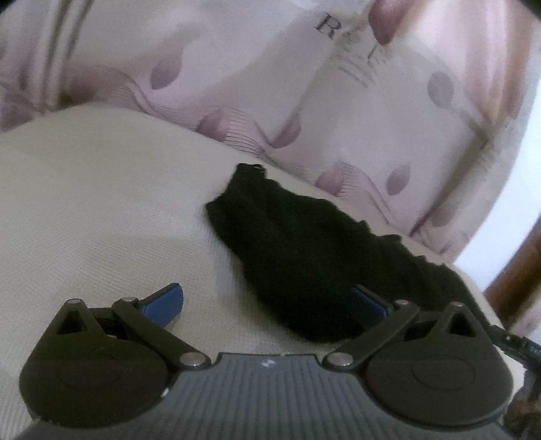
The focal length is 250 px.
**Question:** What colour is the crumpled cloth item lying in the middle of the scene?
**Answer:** The crumpled cloth item is black.

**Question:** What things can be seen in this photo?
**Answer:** A crumpled black cloth item, a pale surface, a patterned fabric behind it and the dark gripper fingers are in view.

**Question:** Measure the cream woven cover at (101, 210) to the spot at pixel (461, 244), straight line. (in centimeters) Reply in plain English.
**Answer:** The distance of the cream woven cover at (101, 210) from the spot at pixel (461, 244) is about 83.6 cm.

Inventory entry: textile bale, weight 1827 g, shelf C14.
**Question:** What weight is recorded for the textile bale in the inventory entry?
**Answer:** 1827 g

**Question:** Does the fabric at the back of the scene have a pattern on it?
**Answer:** Yes, it does.

